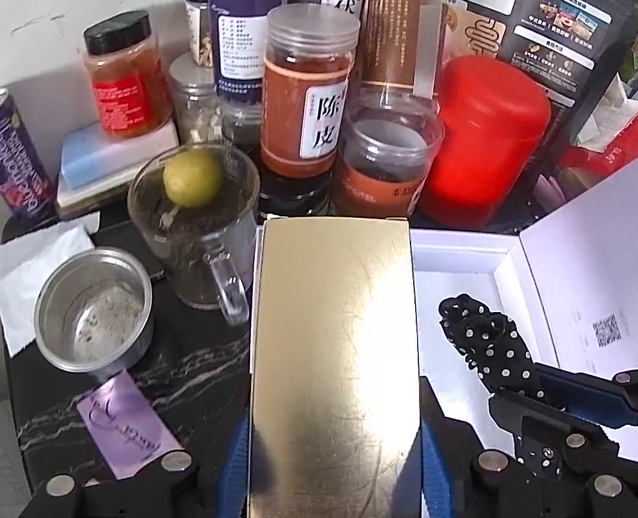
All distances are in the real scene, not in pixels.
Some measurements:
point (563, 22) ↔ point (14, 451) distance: 906 millimetres
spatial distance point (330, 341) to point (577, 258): 250 millimetres
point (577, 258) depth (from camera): 260 millimetres
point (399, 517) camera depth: 85 millimetres
